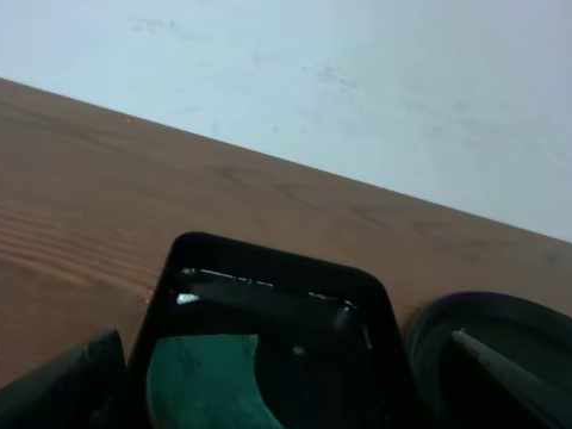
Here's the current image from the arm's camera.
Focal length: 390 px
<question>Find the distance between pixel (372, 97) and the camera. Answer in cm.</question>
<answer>56.0 cm</answer>
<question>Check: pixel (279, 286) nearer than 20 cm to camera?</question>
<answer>No</answer>
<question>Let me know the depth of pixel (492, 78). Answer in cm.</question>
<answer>55.3 cm</answer>
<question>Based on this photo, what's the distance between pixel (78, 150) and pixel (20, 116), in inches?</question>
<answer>4.0 in</answer>
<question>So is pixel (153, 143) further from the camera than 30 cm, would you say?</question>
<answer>Yes</answer>
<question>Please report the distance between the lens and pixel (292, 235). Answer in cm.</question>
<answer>43.9 cm</answer>
